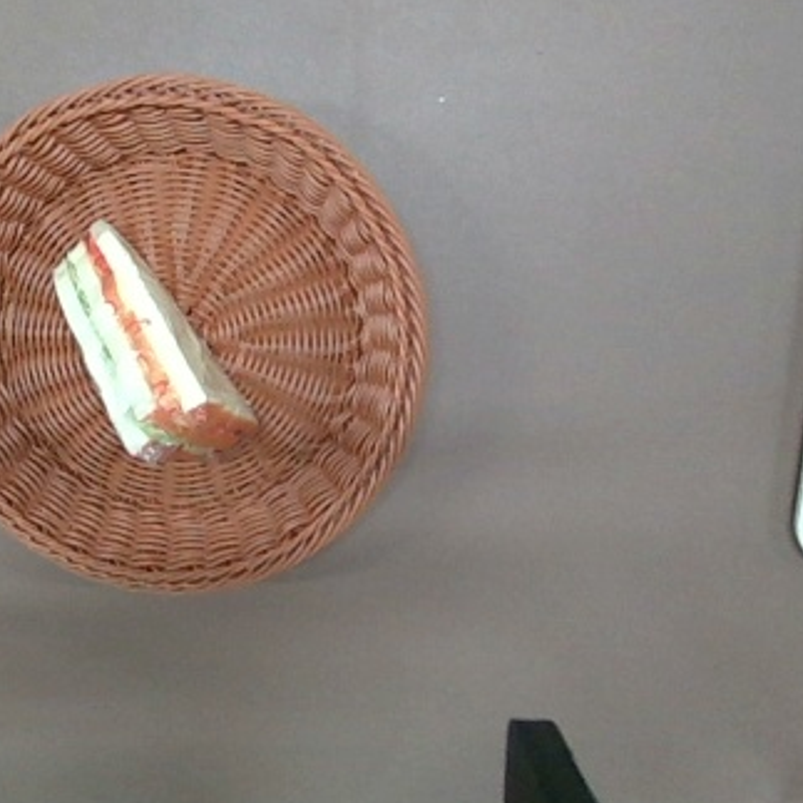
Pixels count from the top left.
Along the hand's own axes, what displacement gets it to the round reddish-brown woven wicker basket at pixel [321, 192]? 25 mm to the right, 119 mm up, 410 mm forward
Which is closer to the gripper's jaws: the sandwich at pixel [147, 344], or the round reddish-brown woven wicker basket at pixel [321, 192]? The sandwich
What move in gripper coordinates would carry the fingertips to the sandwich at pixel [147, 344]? 66 mm to the left, 37 mm up, 349 mm forward
